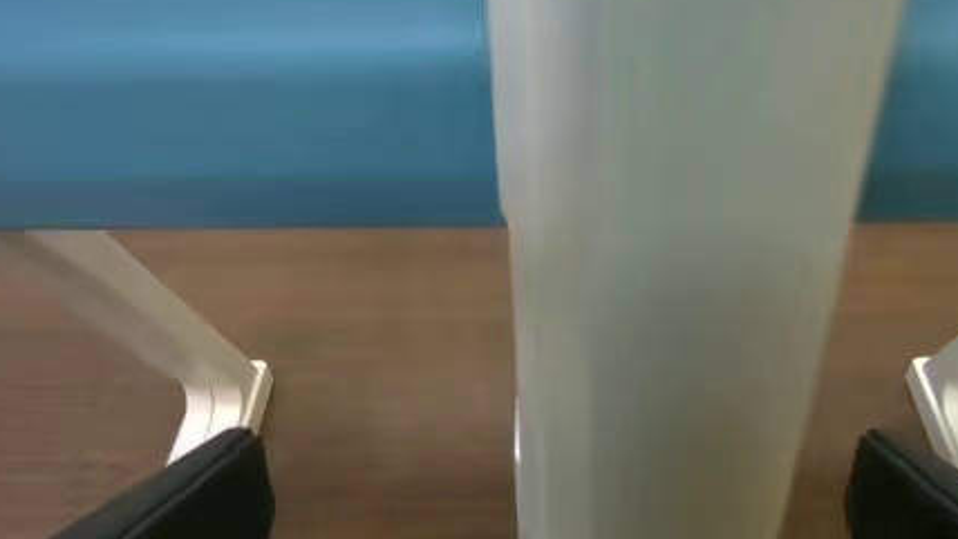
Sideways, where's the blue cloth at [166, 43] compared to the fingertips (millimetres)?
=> Left by 41 mm.
